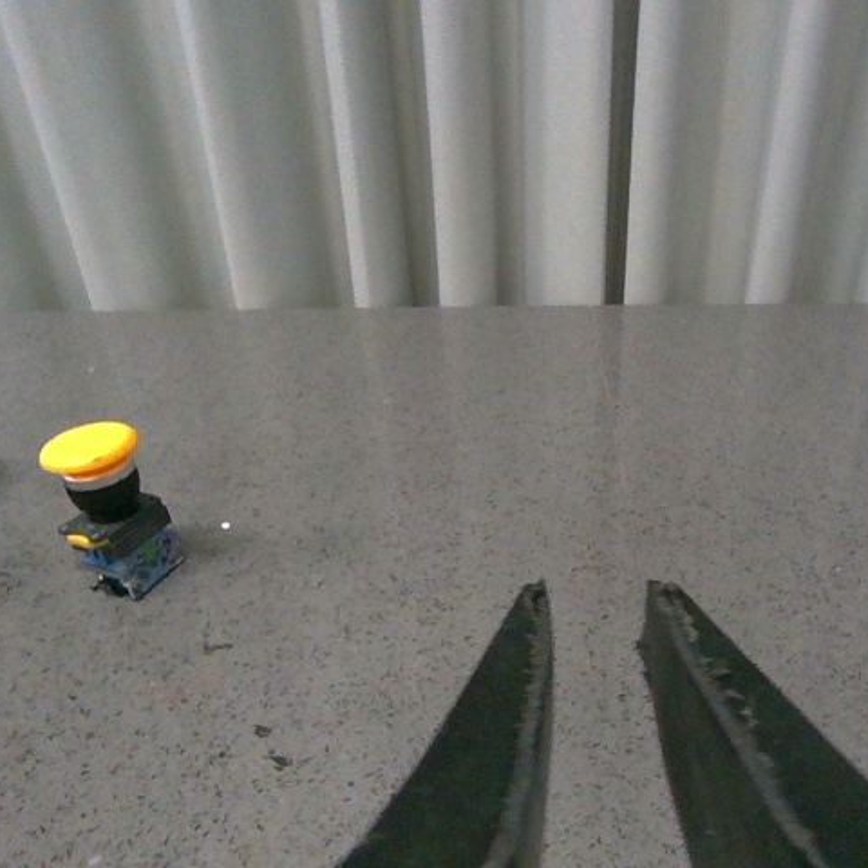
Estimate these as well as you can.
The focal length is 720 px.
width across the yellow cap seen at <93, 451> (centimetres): 3.7
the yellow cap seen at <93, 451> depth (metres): 0.306
